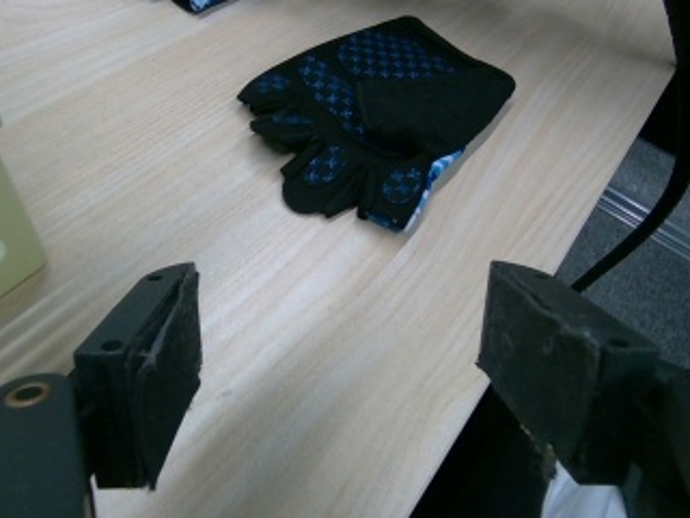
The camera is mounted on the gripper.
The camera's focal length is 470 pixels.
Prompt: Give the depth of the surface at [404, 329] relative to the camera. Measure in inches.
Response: approximately 6.1 in

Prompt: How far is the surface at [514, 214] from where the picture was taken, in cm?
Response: approximately 19.3 cm

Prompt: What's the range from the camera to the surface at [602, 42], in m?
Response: approximately 0.285 m

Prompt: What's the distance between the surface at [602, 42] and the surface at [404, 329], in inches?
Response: approximately 9.4 in

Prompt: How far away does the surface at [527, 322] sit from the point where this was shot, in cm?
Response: approximately 8.4 cm

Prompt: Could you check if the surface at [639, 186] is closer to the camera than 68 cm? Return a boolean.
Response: false

